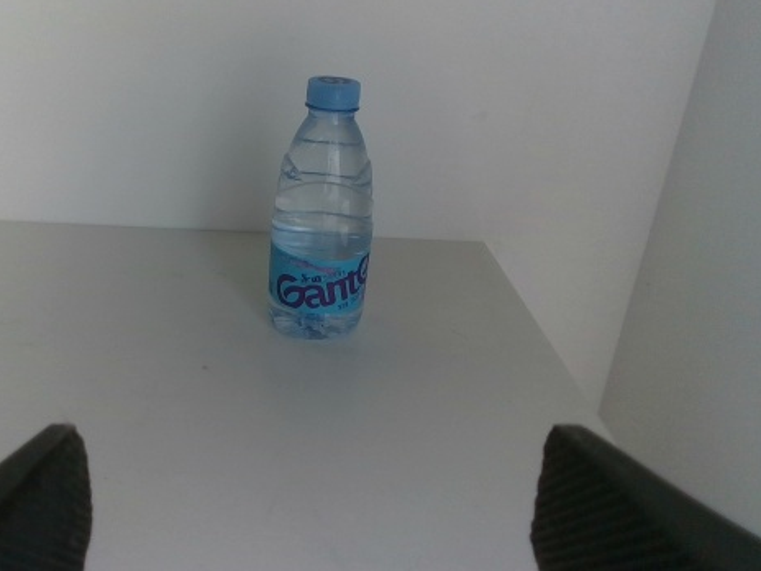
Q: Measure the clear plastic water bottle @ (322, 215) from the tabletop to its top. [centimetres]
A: about 16.4 centimetres
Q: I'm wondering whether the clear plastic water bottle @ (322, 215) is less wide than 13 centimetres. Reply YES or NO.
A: YES
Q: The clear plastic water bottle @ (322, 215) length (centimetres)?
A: about 16.9 centimetres
